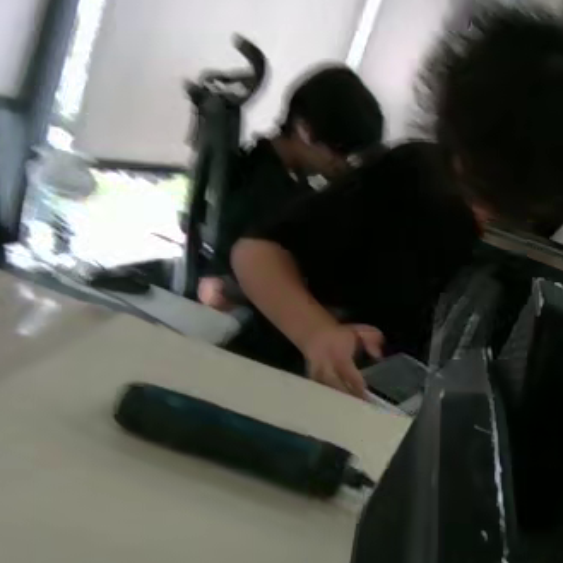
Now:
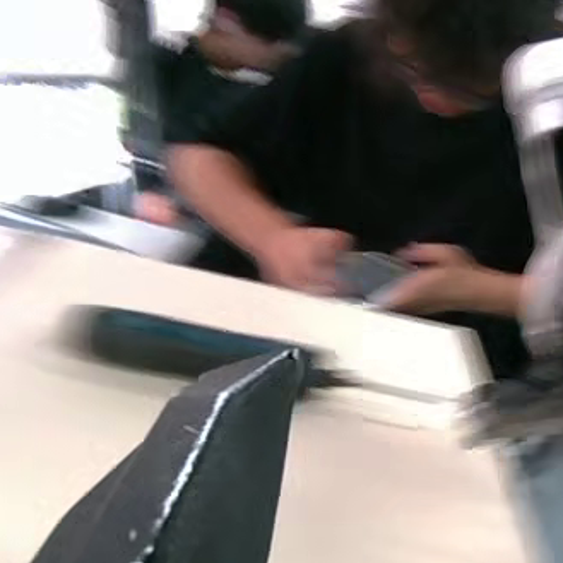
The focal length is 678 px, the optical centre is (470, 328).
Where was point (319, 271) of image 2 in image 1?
[354, 368]
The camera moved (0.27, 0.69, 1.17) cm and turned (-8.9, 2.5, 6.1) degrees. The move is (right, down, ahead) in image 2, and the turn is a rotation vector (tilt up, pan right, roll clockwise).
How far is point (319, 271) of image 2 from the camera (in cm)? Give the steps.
Match in image 1: (354, 368)
Lens distortion: small
Without the rotation = (354, 368) rotated by (8.9, -2.5, -6.1) degrees = (322, 276)
Parallax in y = 276 − 271 = 5 px, too small to triangulate
Estimated depth ≈ 84.3 cm
